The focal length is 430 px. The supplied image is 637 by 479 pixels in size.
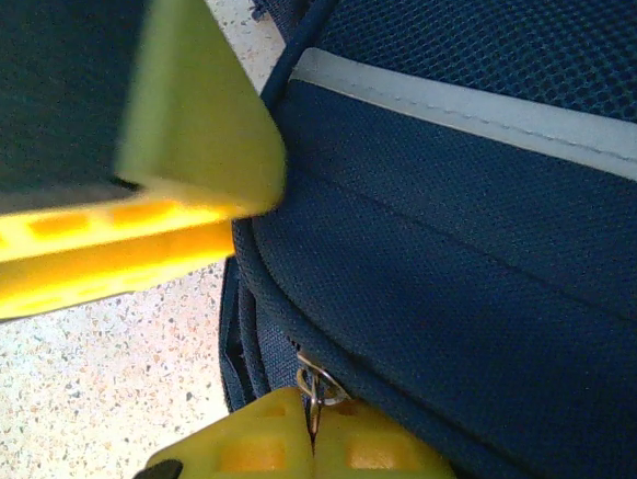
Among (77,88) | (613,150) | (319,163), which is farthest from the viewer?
(319,163)

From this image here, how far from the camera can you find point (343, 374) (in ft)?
0.241

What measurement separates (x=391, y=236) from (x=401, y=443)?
36 mm

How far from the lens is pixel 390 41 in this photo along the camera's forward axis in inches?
3.73

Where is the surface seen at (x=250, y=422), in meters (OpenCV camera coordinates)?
(-0.012, 0.032, 0.074)

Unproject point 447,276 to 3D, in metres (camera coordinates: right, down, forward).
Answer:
(0.023, 0.007, 0.077)

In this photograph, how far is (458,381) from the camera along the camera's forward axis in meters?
0.068

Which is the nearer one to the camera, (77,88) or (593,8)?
(77,88)

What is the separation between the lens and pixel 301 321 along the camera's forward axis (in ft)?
0.259

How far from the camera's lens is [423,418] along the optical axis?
67 millimetres

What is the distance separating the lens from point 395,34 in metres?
0.094

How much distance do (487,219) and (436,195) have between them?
0.010 meters

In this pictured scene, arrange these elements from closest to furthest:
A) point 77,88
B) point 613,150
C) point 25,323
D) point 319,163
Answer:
point 77,88 < point 613,150 < point 319,163 < point 25,323

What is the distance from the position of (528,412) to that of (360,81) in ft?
0.236

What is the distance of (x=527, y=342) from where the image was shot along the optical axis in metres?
0.069

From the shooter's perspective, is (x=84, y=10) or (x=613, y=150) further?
(x=613, y=150)

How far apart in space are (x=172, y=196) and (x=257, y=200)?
2.0 cm

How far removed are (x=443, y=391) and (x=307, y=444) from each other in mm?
23

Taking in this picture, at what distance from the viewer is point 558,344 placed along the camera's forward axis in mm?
68

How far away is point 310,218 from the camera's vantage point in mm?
87

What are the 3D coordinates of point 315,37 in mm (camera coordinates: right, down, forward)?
(-1, -49, 104)

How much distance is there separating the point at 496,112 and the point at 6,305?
10.5 centimetres
